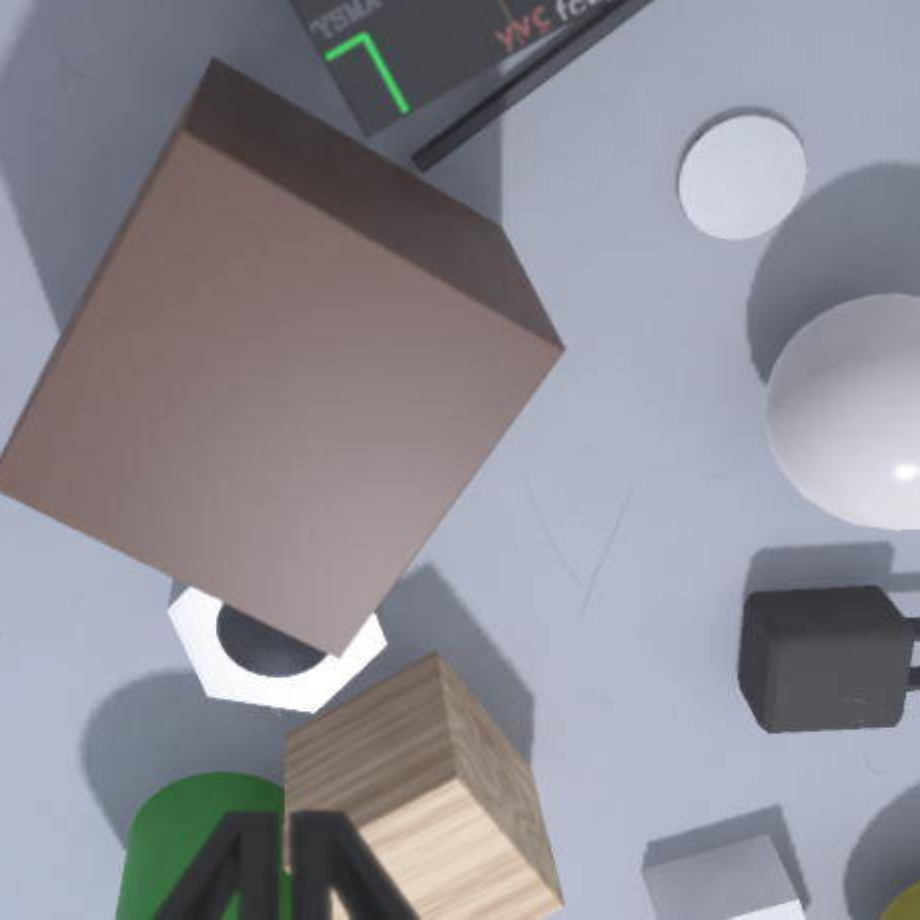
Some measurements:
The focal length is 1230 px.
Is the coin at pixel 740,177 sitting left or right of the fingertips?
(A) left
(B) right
(B) right

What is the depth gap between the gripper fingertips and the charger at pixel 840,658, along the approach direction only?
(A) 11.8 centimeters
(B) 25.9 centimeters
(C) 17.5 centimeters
(A) 11.8 centimeters

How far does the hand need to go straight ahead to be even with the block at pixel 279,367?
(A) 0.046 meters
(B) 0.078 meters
(B) 0.078 meters

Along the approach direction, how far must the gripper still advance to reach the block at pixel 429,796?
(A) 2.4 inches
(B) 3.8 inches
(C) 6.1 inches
(B) 3.8 inches

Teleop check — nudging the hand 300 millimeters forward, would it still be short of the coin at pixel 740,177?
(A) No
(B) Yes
(A) No

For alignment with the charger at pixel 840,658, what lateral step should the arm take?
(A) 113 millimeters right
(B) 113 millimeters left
(A) 113 millimeters right

